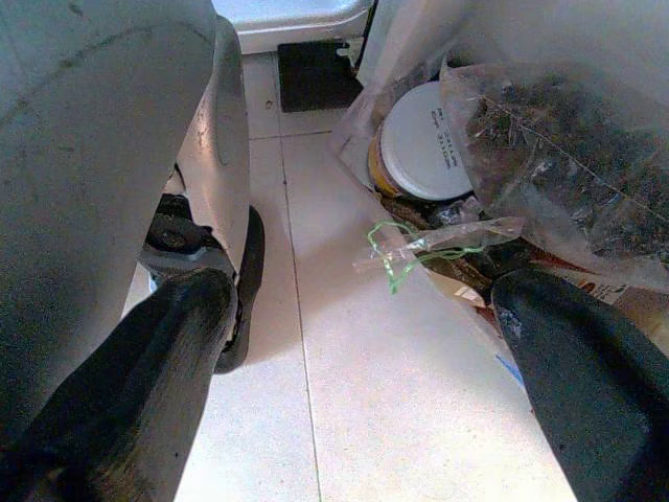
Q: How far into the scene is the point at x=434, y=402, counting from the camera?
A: 51.3 cm
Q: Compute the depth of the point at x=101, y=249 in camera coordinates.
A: 9.5 cm
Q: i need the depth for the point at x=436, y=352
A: 51.4 cm
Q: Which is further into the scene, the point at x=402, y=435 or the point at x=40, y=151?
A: The point at x=402, y=435
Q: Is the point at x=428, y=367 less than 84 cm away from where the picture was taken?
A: Yes
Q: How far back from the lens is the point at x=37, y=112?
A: 8.2 cm
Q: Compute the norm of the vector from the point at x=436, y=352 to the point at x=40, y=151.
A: 49.2 cm
